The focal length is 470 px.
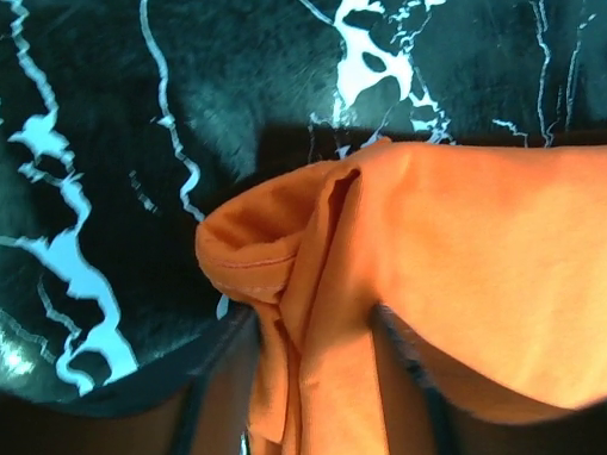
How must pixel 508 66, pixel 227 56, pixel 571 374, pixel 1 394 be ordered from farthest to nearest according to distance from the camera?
pixel 571 374
pixel 508 66
pixel 227 56
pixel 1 394

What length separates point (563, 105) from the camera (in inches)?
7.44

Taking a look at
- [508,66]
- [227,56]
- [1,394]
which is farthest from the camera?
[508,66]

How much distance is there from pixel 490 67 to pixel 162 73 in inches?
4.45

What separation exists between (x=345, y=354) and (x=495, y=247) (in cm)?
6.5

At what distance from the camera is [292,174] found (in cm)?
13.2

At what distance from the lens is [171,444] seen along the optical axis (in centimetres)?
6.2

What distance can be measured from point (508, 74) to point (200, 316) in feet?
0.454

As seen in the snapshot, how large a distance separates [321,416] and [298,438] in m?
0.012

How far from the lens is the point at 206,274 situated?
134 millimetres

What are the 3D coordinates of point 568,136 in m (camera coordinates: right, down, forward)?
(0.113, -0.039, 0.196)

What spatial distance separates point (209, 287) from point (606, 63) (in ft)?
0.608

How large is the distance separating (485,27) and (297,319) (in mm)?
117

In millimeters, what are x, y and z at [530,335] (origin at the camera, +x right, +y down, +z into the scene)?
(93, 44, 185)

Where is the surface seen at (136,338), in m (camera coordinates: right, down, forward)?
(-0.049, 0.033, 0.137)

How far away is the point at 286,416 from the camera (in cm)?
15.2

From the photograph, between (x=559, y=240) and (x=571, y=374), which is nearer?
(x=559, y=240)

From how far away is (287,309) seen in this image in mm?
135

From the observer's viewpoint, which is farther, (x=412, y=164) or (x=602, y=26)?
(x=602, y=26)

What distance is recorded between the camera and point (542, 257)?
0.565 ft

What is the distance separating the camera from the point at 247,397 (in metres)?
0.124

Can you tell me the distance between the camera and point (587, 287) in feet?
0.623

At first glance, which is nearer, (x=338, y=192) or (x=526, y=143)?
(x=338, y=192)
